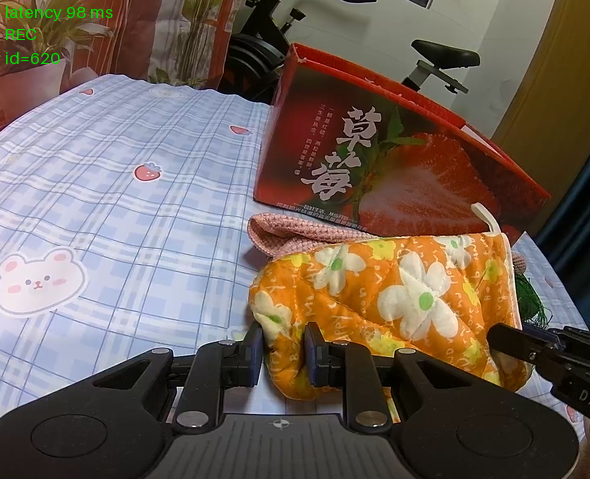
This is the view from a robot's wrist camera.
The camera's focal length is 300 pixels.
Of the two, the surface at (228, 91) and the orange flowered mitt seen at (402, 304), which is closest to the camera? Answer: The orange flowered mitt seen at (402, 304) is in front.
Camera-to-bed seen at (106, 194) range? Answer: Depth: 20.9 cm.
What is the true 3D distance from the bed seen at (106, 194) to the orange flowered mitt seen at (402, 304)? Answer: ~22.9 cm
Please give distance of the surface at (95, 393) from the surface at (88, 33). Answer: About 58.5 cm apart.
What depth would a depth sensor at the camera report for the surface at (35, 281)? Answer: The depth is 13.3 cm.
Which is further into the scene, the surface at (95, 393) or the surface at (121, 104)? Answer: Farther: the surface at (121, 104)
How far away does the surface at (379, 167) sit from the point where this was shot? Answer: Estimated at 24.1 cm.
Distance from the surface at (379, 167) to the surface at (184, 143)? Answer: I'd say 20.6 cm.
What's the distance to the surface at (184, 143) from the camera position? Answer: I'd estimate 30.5 cm.
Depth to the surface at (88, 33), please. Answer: 34.5 cm, roughly.
